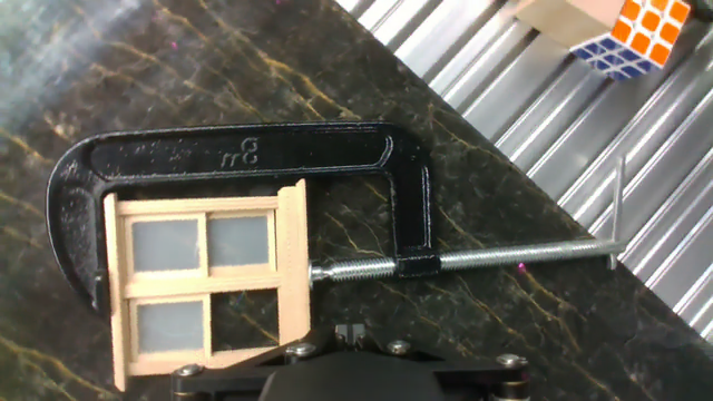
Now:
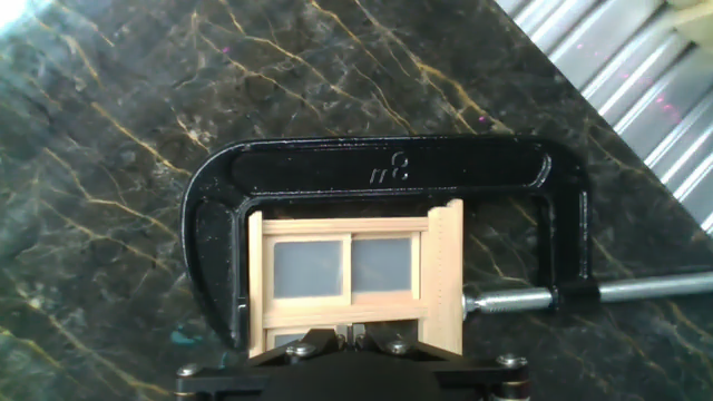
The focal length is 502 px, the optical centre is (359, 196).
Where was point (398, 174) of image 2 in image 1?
[248, 158]
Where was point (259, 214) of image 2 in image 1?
[113, 196]
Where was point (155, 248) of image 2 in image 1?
[29, 230]
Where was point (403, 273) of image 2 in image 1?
[260, 247]
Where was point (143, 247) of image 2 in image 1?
[18, 229]
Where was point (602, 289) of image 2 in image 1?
[442, 258]
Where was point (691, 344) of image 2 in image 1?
[549, 311]
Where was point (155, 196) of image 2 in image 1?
[28, 184]
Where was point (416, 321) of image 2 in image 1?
[275, 290]
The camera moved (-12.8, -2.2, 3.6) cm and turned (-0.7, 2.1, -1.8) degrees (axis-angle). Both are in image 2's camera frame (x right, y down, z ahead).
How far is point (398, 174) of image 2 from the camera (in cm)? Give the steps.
Same point in image 1: (248, 158)
Lens distortion: small
With the camera's turn undone = (248, 158) rotated by (0.7, -2.1, 1.8) degrees = (230, 148)
Parallax in x = 230 - 398 = -168 px
Pixels from centre = 230 - 359 = -129 px
Depth = (focal length * move right - pixels from centre * move ahead) / parallax = (502 * (-12.8) - (-129) * 3.6) / (-168) = (-6425.6 - (-464.4)) / (-168) = -5961.2 / (-168) = 35.5 cm
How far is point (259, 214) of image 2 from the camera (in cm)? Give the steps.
Same point in image 1: (113, 196)
Lens distortion: small
With the camera's turn undone = (113, 196) rotated by (0.7, -2.1, 1.8) degrees = (90, 182)
Parallax in x = 90 - 259 = -169 px
Pixels from centre = 90 - 359 = -269 px
Depth = (focal length * move right - pixels from centre * move ahead) / parallax = (502 * (-12.8) - (-269) * 3.6) / (-169) = (-6425.6 - (-968.4)) / (-169) = -5457.2 / (-169) = 32.3 cm
